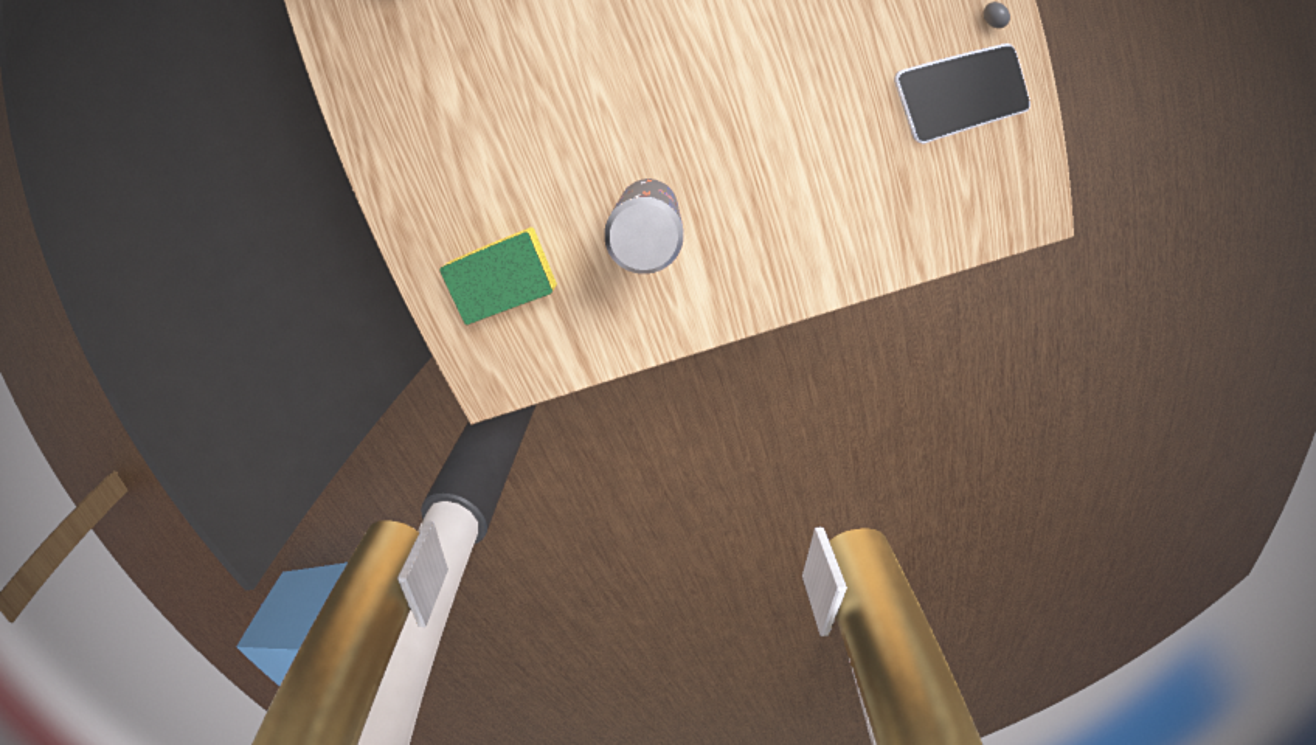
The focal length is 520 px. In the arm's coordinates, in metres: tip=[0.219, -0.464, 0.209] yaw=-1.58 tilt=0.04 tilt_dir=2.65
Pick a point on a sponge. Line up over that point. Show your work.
Sponge: pixel (498, 277)
Going straight down, the gripper lands at: (651, 233)
Error right in the image ~ -0.139 m
Error up in the image ~ -0.061 m
Image right, in the arm's axes = (cos(yaw), sin(yaw)) = (cos(-1.58), sin(-1.58)) = (-0.009, -1.000)
Image up, in the arm's axes = (-sin(yaw), cos(yaw)) = (1.000, -0.009)
Move = error right * image right + error up * image up = -0.139 * (-0.009, -1.000) + (-0.061) * (1.000, -0.009) = (-0.060, 0.140) m
Target = tip + move = (0.219, -0.464) + (-0.060, 0.140) = (0.159, -0.324) m
Length of the move = sqrt((-0.060)**2 + 0.140**2) = 0.152 m
Lined up before moving (within 0.02 m)? 0.152 >= 0.02, so no
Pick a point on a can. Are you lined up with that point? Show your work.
Can: pixel (644, 228)
Going straight down, the gripper lands at: (651, 233)
Error right in the image ~ -0.004 m
Error up in the image ~ 0.003 m
Image right, in the arm's axes = (cos(yaw), sin(yaw)) = (cos(-1.58), sin(-1.58)) = (-0.009, -1.000)
Image up, in the arm's axes = (-sin(yaw), cos(yaw)) = (1.000, -0.009)
Move = error right * image right + error up * image up = -0.004 * (-0.009, -1.000) + 0.003 * (1.000, -0.009) = (0.003, 0.004) m
Target = tip + move = (0.219, -0.464) + (0.003, 0.004) = (0.222, -0.460) m
Length of the move = sqrt(0.003**2 + 0.004**2) = 0.005 m
Lined up (within 0.02 m)? 0.005 < 0.02, so yes
